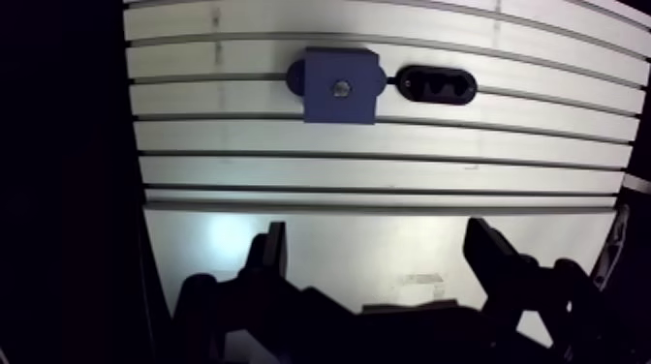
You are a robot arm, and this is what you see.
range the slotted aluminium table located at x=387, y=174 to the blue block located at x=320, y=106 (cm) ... 16.0
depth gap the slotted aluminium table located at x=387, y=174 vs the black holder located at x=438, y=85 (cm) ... 7.2
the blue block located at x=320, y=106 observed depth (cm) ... 37.5
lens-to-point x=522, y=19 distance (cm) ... 39.8
